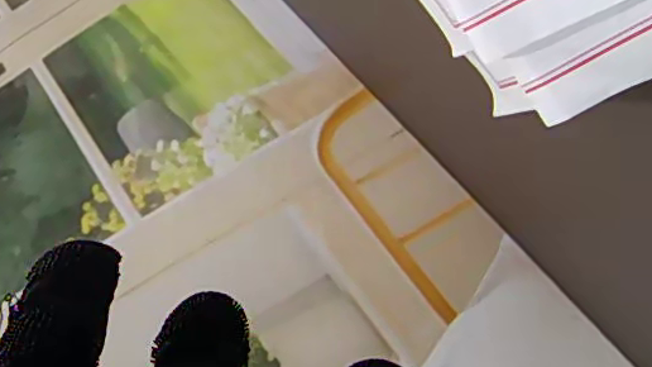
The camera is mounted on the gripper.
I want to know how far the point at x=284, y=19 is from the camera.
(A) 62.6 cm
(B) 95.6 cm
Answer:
A
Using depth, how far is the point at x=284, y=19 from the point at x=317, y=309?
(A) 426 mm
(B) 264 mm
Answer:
B
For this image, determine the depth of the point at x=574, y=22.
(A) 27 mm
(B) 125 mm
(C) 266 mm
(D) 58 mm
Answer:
C
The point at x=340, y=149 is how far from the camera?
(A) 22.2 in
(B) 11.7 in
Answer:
A
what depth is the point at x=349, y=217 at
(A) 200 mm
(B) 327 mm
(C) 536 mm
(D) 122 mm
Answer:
C
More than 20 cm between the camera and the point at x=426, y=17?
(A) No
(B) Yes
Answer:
B
